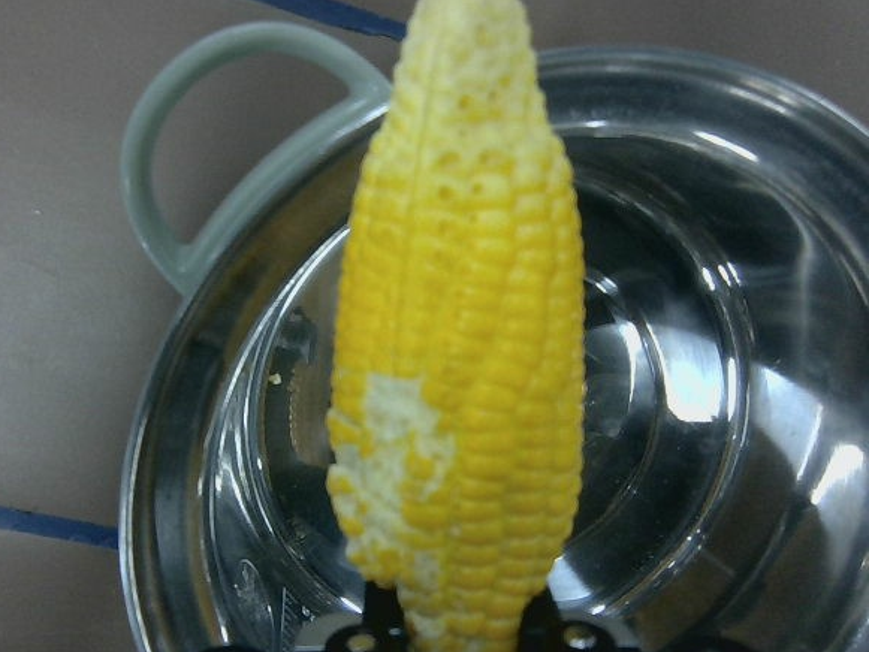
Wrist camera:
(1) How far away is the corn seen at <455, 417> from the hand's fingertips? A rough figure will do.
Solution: 0.06 m from the fingertips.
